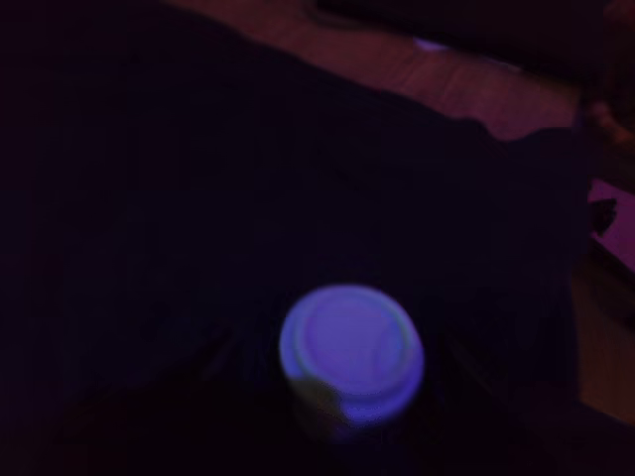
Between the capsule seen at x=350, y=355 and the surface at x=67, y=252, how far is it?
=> 115 millimetres
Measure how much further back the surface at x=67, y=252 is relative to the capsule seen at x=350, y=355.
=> 56 millimetres
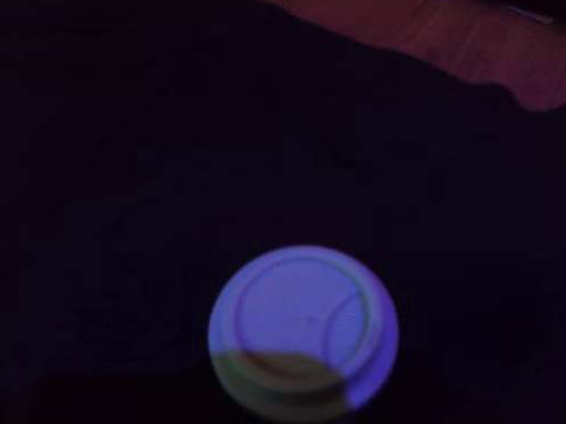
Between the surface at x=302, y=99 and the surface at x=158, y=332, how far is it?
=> 119 millimetres
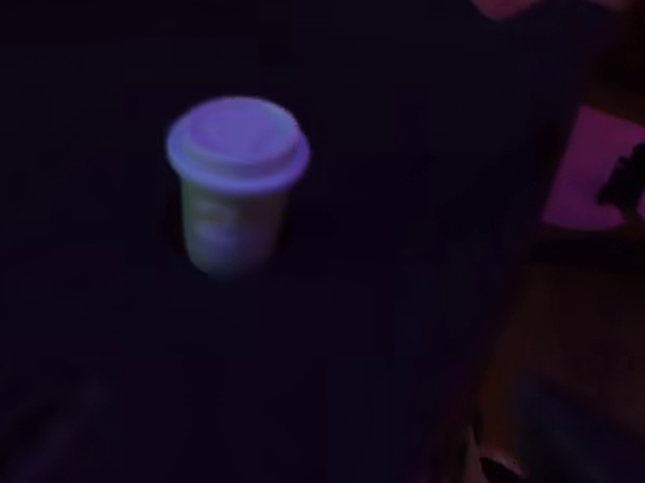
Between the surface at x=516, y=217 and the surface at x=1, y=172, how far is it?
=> 153 millimetres
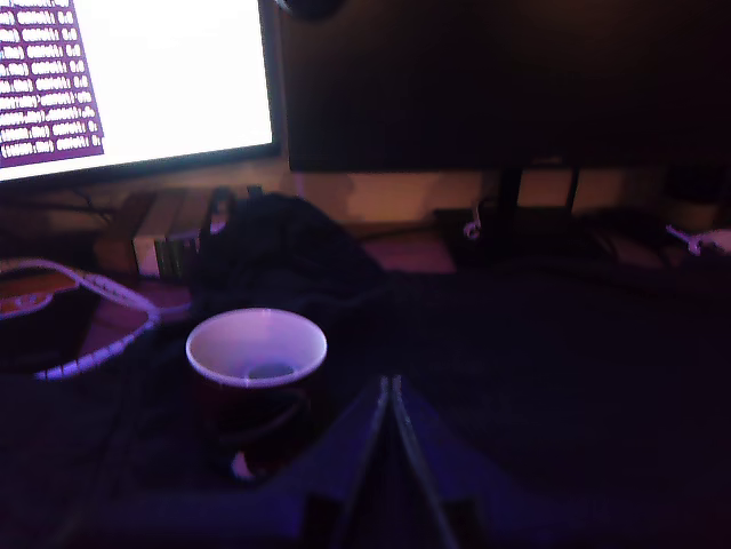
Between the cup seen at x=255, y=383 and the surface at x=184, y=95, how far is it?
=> 301 millimetres
